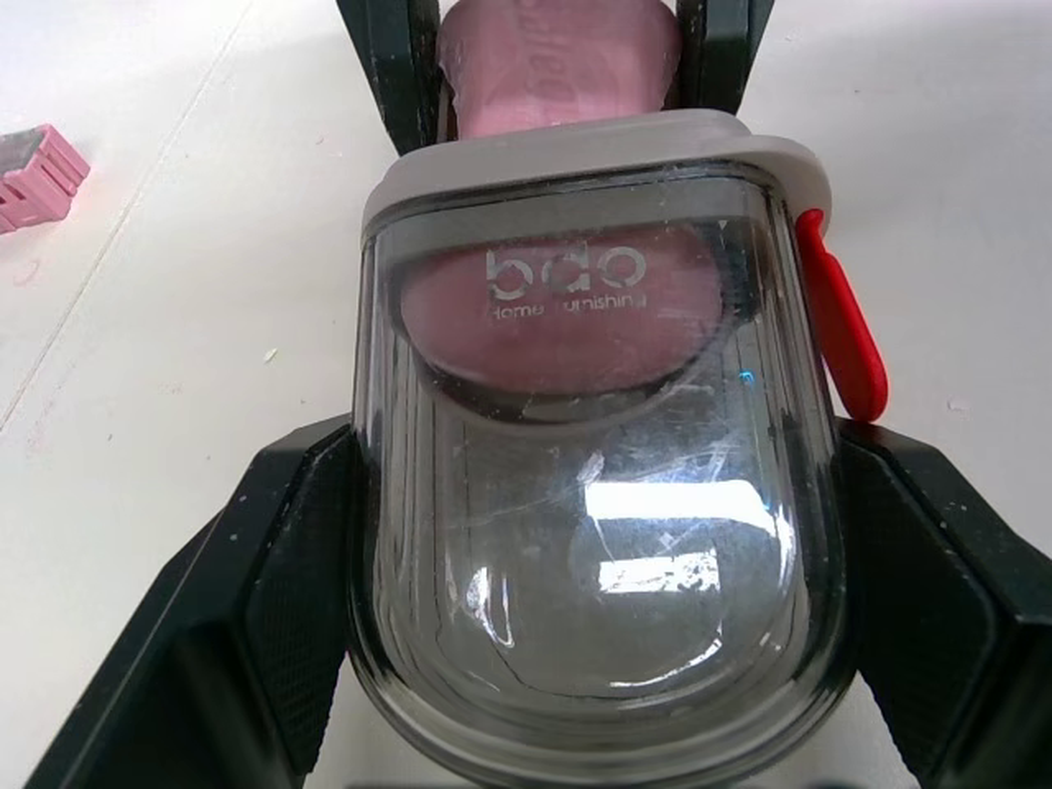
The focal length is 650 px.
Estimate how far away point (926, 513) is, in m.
0.066
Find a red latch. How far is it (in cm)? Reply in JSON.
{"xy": [840, 321], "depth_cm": 9.1}
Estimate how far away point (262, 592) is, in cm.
6.1
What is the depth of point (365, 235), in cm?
10.0
